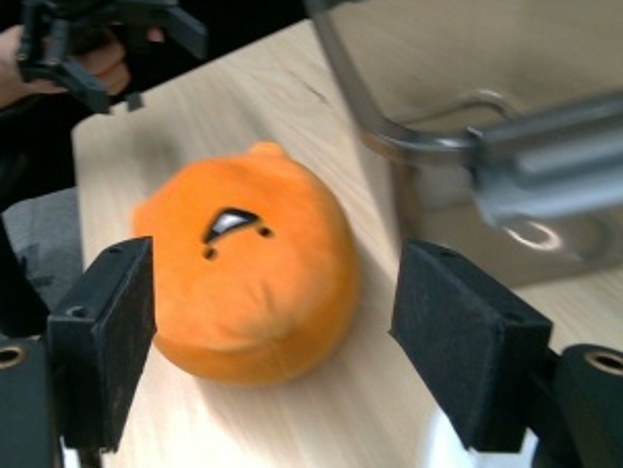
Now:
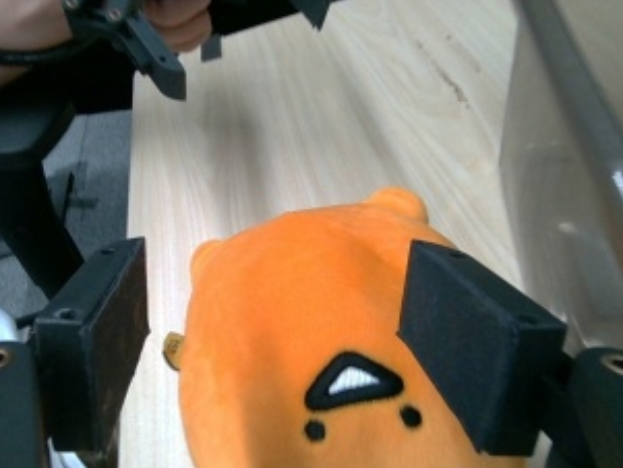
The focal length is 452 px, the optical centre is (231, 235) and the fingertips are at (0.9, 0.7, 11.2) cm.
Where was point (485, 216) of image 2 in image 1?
[348, 172]
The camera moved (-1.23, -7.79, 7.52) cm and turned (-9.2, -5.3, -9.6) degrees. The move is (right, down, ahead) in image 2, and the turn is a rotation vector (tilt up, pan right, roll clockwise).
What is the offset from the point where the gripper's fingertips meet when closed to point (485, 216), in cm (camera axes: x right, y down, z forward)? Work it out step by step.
In image 1: (348, 172)
Lens distortion: small
Corrected for the turn = (348, 172) rotated by (9.2, 5.3, 9.6) degrees = (414, 119)
Disparity in y = 119 - 216 = -97 px
Pixels from centre = 119 - 235 = -116 px
Depth = (focal length · move down - pixels from centre · move ahead) / disparity = (452 · (-7.79) - (-116) · 7.52) / (-97) = (-3521.08 - (-872.32)) / (-97) = -2648.76 / (-97) = 27.3 cm
Right of the camera ≈ 15.5 cm
Down from the camera ≈ -1.2 cm
Offset = (right, down, depth) - fingertips = (15.5, -1.2, 27.3) - (0.9, 0.7, 11.2) = (14.6, -1.9, 16.1) cm
Between the fingers? no
